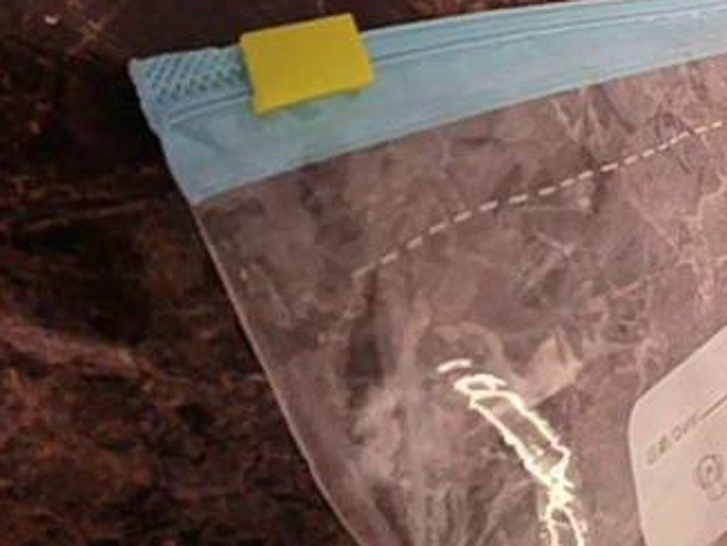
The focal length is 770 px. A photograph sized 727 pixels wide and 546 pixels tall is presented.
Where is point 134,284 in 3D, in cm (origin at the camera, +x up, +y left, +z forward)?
(-0.1, 2.5, 8.1)

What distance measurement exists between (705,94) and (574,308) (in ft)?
0.178

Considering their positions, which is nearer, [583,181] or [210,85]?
[210,85]

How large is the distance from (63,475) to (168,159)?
37 mm

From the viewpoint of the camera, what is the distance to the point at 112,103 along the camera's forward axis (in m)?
0.079

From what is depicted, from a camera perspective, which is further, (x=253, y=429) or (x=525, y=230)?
(x=525, y=230)

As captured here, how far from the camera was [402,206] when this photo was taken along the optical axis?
99 millimetres

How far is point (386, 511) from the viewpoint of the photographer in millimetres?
100

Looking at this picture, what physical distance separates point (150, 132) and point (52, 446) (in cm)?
3.6

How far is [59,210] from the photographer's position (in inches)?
3.02

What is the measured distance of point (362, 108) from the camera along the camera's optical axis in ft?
0.310

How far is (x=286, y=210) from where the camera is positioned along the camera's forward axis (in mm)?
90

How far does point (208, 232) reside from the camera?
0.085 metres

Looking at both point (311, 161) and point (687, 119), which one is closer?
point (311, 161)

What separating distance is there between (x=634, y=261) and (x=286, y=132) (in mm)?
66

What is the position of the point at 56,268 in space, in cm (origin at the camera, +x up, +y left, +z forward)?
(0.0, 3.2, 7.7)

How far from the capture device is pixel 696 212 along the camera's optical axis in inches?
5.26

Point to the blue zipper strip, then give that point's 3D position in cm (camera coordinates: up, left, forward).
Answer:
[601, 47], at (3.7, -3.9, 11.8)
